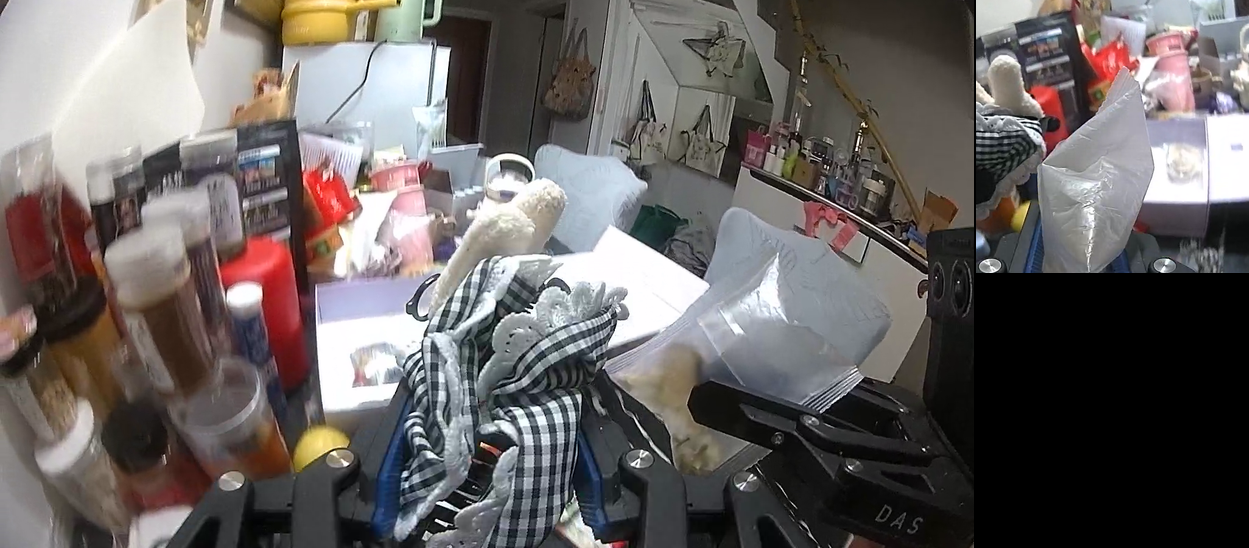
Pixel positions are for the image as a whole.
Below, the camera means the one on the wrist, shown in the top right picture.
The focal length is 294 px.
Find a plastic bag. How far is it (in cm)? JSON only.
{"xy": [1097, 188], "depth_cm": 8.2}
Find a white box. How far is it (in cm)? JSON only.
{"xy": [1179, 201], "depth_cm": 32.7}
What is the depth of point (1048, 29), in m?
0.529
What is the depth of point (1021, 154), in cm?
16.0
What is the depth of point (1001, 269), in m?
0.076
